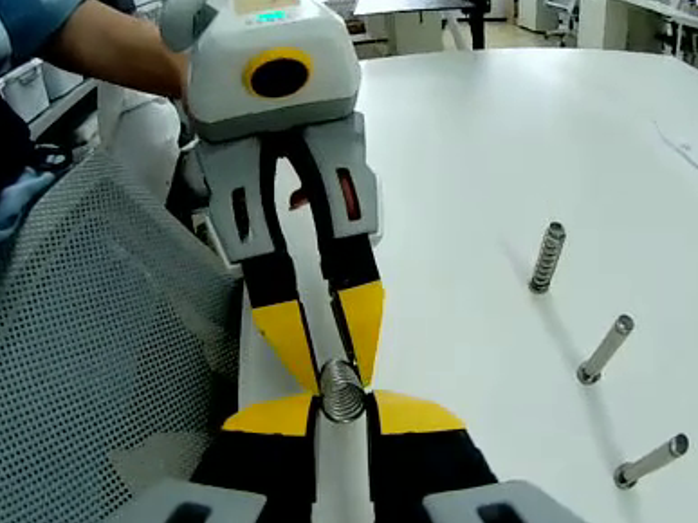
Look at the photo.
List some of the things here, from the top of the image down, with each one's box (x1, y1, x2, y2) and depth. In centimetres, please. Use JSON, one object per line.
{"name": "white storage bin", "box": [41, 63, 83, 101], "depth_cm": 130.7}
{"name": "metal bolt", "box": [577, 314, 635, 386], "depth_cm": 18.7}

